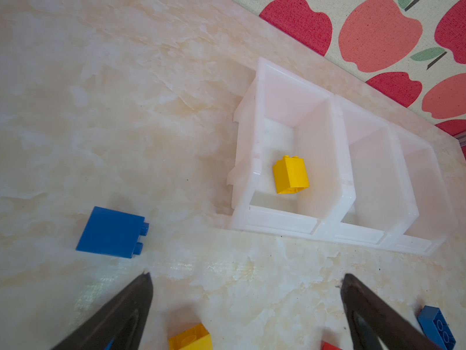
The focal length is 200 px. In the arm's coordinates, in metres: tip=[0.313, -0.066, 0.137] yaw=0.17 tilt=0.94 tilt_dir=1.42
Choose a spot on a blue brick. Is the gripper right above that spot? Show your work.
Blue brick: at (113, 231)
Spot straight below the gripper: (194, 272)
Offset right in the image ≈ -0.075 m
Offset up in the image ≈ 0.031 m
Image right, in the arm's axes = (cos(yaw), sin(yaw)) = (cos(0.17), sin(0.17)) = (0.986, 0.169)
Image up, in the arm's axes = (-sin(yaw), cos(yaw)) = (-0.169, 0.986)
Move = offset right × image right + offset up × image up = -0.075 × (0.986, 0.169) + 0.031 × (-0.169, 0.986) = (-0.079, 0.018) m
Goal = tip + move = (0.313, -0.066) + (-0.079, 0.018) = (0.234, -0.048) m
Distance to move = √((-0.079)² + 0.018²) = 0.081 m
Lined up (within 0.02 m)? 0.081 ≥ 0.02, so no
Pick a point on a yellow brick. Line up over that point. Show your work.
Yellow brick: at (289, 170)
Spot straight below the gripper: (194, 272)
Offset right in the image ≈ 0.105 m
Offset up in the image ≈ 0.111 m
Image right, in the arm's axes = (cos(yaw), sin(yaw)) = (cos(0.17), sin(0.17)) = (0.986, 0.169)
Image up, in the arm's axes = (-sin(yaw), cos(yaw)) = (-0.169, 0.986)
Move = offset right × image right + offset up × image up = 0.105 × (0.986, 0.169) + 0.111 × (-0.169, 0.986) = (0.085, 0.127) m
Goal = tip + move = (0.313, -0.066) + (0.085, 0.127) = (0.398, 0.061) m
Distance to move = √(0.085² + 0.127²) = 0.153 m
Already lined up (within 0.02 m)? 0.153 ≥ 0.02, so no
